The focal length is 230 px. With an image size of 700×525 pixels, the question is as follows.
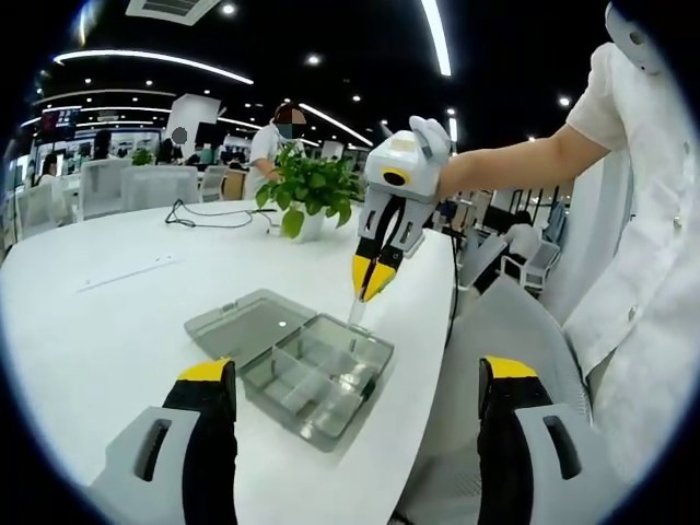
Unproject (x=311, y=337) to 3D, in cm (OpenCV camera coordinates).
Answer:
(-6.0, 10.4, 29.9)

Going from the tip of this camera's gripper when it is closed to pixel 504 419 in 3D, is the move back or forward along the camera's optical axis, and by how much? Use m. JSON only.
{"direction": "back", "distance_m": 0.064}

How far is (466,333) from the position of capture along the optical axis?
0.369 metres

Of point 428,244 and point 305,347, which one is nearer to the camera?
point 305,347

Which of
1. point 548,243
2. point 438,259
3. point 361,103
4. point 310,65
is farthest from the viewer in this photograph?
point 361,103

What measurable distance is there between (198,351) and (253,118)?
19.761ft

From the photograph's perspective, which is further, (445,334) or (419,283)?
(419,283)

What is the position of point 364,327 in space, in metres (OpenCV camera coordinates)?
(0.017, 0.114, 0.384)

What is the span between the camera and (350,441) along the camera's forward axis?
0.181 meters

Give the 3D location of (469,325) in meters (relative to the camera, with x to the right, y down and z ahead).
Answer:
(0.214, 0.120, 0.380)

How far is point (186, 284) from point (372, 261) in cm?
35.1

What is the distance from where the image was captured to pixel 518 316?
0.273m

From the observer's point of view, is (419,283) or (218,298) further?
(419,283)

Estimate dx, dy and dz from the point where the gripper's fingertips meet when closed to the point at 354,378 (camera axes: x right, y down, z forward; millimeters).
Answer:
(-4, 90, 148)

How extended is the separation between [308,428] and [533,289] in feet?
8.539

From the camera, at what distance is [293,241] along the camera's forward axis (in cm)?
71.0

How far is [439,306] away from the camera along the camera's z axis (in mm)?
520

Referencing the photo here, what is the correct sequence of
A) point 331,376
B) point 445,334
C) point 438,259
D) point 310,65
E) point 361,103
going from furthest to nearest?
point 361,103 → point 310,65 → point 438,259 → point 445,334 → point 331,376

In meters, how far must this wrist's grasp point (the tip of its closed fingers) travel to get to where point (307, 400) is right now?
0.113

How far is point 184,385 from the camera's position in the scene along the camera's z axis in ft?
0.201

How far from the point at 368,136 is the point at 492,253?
5076 mm

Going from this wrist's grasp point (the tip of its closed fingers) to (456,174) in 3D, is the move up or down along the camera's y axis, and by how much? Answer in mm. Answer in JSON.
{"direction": "up", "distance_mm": 168}

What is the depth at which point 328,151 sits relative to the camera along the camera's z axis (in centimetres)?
525.2

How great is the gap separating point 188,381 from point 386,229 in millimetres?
239

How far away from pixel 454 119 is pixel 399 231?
4.829m

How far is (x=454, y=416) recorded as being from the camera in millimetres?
215

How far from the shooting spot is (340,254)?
71.3cm
